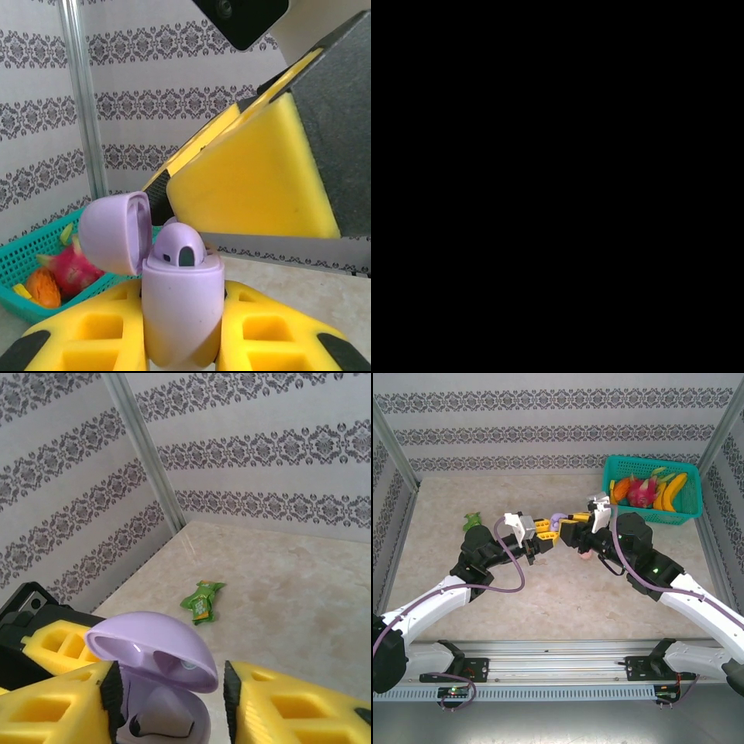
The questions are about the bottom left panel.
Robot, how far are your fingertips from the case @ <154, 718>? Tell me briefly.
Looks like 24 millimeters.
